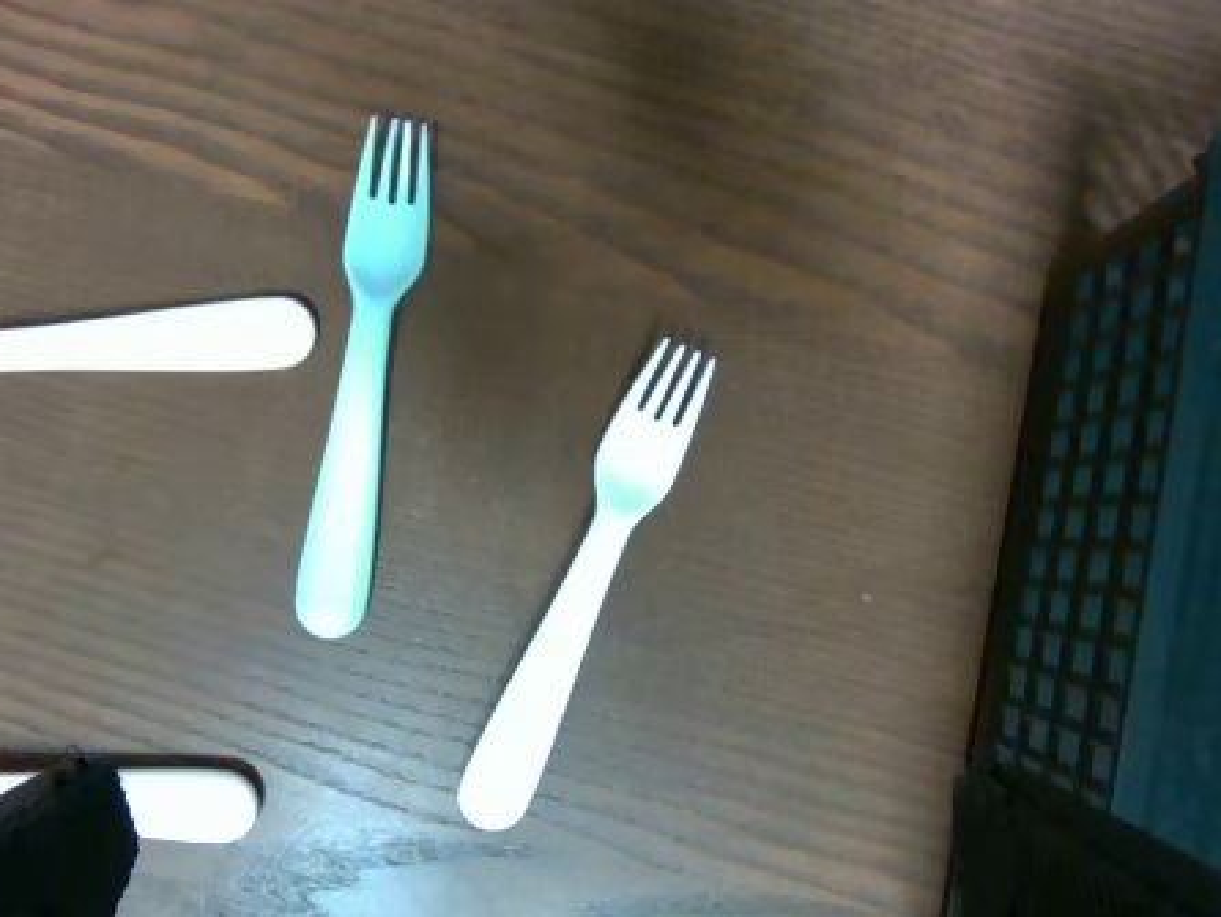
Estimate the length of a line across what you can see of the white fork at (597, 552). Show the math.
True size ≈ 16.6 cm
Edges: (479, 828), (686, 345)
Apparent size = √((686 - 479)² + (828 - 345)²) = 525 px
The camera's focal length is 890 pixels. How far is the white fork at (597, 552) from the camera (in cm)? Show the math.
Distance = focal length × true size / apparent size = 890 × 16.6 / 525 = 28.1 cm
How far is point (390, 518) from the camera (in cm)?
28.1
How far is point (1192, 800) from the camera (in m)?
0.283
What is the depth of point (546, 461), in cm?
28.3
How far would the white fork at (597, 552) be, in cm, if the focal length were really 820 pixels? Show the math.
Distance = focal length × true size / apparent size = 820 × 16.6 / 525 = 25.9 cm
